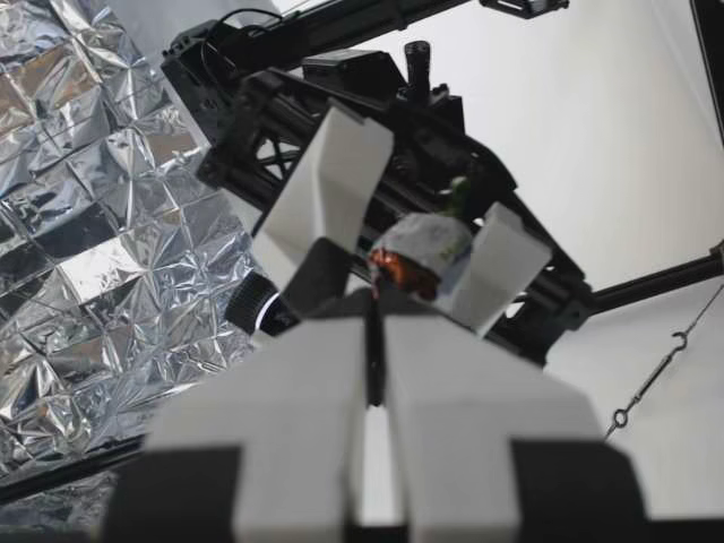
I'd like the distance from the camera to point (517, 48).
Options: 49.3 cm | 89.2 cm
89.2 cm
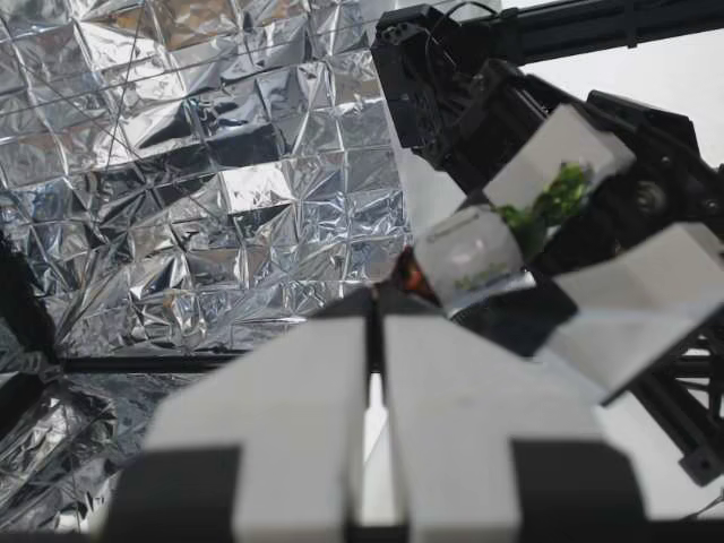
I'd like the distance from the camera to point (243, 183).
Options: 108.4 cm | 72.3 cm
108.4 cm
